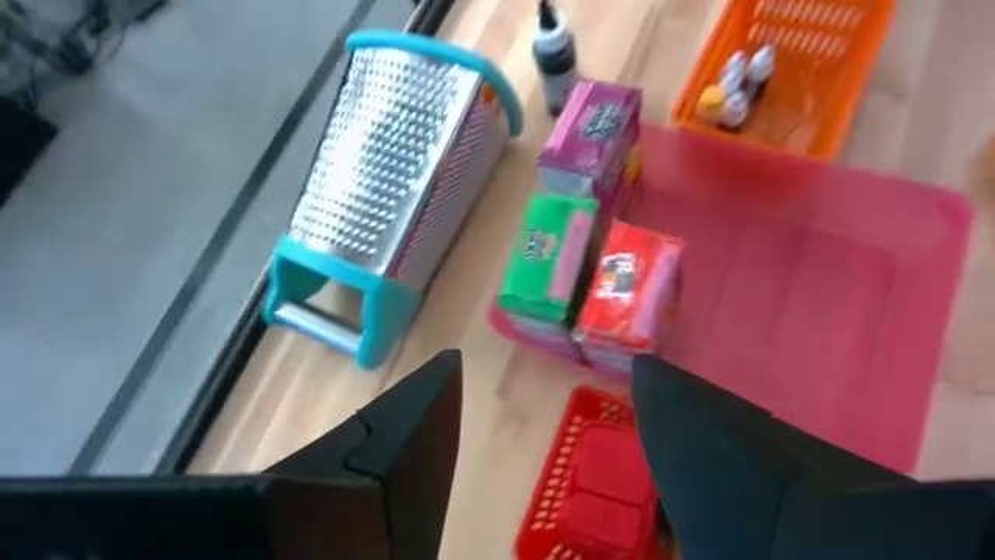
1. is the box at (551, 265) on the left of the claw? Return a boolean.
false
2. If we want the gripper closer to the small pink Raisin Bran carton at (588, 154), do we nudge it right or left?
right
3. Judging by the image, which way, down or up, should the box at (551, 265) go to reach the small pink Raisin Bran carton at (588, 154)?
up
